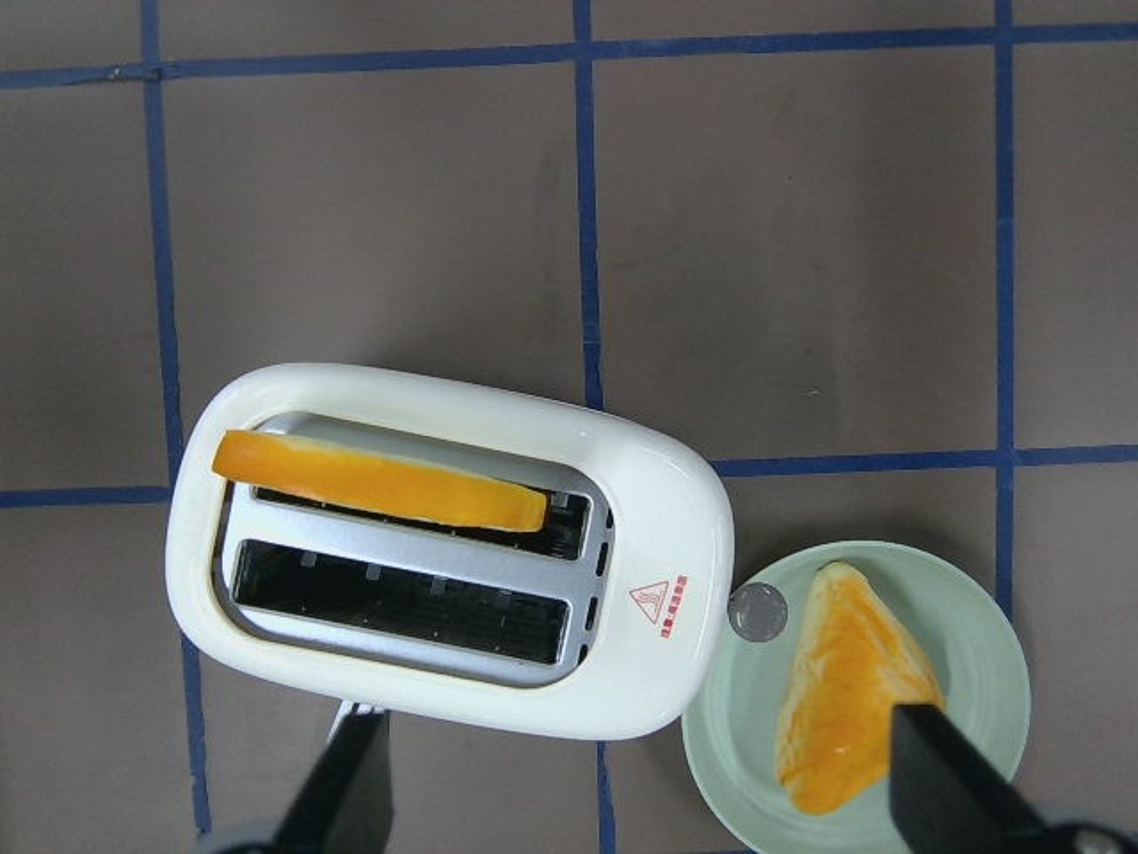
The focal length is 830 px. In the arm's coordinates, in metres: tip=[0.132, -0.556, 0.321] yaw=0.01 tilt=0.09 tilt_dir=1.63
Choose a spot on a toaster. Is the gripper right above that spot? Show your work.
Toaster: at (578, 627)
Where the gripper would land: (607, 568)
Offset right in the image ≈ -0.012 m
Offset up in the image ≈ -0.023 m
Image right, in the arm's axes = (cos(yaw), sin(yaw)) = (cos(0.01), sin(0.01)) = (1.000, 0.010)
Image up, in the arm's axes = (-sin(yaw), cos(yaw)) = (-0.010, 1.000)
Move = offset right × image right + offset up × image up = -0.012 × (1.000, 0.010) + (-0.023) × (-0.010, 1.000) = (-0.012, -0.023) m
New position = tip + move = (0.132, -0.556) + (-0.012, -0.023) = (0.120, -0.579) m
Distance to move = √((-0.012)² + (-0.023)²) = 0.026 m
Lined up (within 0.02 m)? 0.026 ≥ 0.02, so no
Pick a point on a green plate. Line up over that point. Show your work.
Green plate: at (943, 605)
Where the gripper would land: (607, 568)
Offset right in the image ≈ 0.197 m
Offset up in the image ≈ -0.055 m
Image right, in the arm's axes = (cos(yaw), sin(yaw)) = (cos(0.01), sin(0.01)) = (1.000, 0.010)
Image up, in the arm's axes = (-sin(yaw), cos(yaw)) = (-0.010, 1.000)
Move = offset right × image right + offset up × image up = 0.197 × (1.000, 0.010) + (-0.055) × (-0.010, 1.000) = (0.198, -0.053) m
New position = tip + move = (0.132, -0.556) + (0.198, -0.053) = (0.330, -0.609) m
Distance to move = √(0.198² + (-0.053)²) = 0.205 m
Lined up already (within 0.02 m)? 0.205 ≥ 0.02, so no
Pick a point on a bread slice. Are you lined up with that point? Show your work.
Bread slice: at (859, 666)
Where the gripper would land: (607, 568)
Offset right in the image ≈ 0.137 m
Offset up in the image ≈ -0.077 m
Image right, in the arm's axes = (cos(yaw), sin(yaw)) = (cos(0.01), sin(0.01)) = (1.000, 0.010)
Image up, in the arm's axes = (-sin(yaw), cos(yaw)) = (-0.010, 1.000)
Move = offset right × image right + offset up × image up = 0.137 × (1.000, 0.010) + (-0.077) × (-0.010, 1.000) = (0.138, -0.076) m
New position = tip + move = (0.132, -0.556) + (0.138, -0.076) = (0.270, -0.632) m
Distance to move = √(0.138² + (-0.076)²) = 0.158 m
Lined up (within 0.02 m)? 0.158 ≥ 0.02, so no
